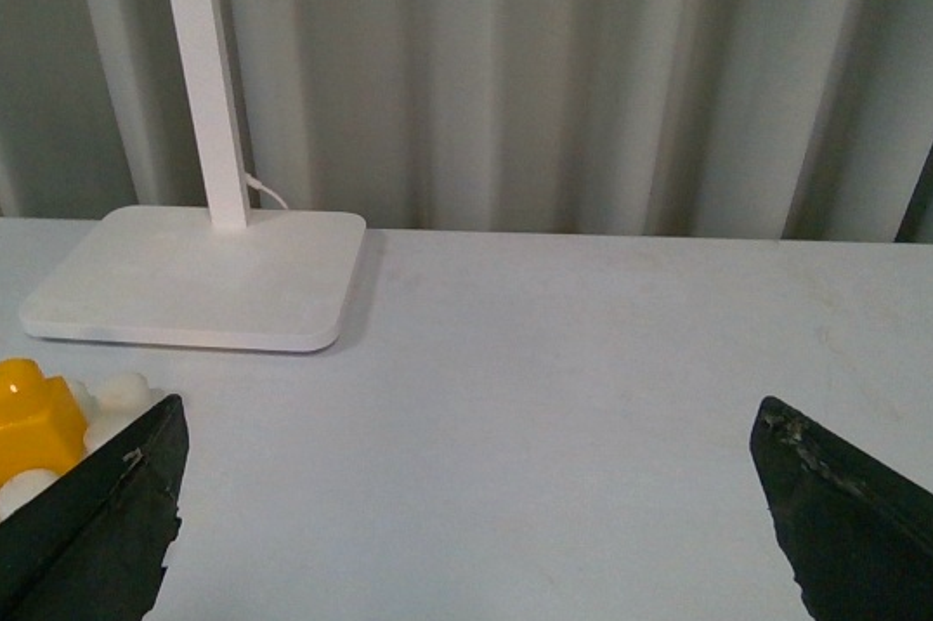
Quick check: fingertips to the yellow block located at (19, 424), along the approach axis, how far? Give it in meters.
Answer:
0.139
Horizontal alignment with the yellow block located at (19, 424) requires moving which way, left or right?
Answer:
left
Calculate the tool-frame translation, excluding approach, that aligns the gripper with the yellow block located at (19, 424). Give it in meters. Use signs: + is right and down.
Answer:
[-0.169, 0.136]
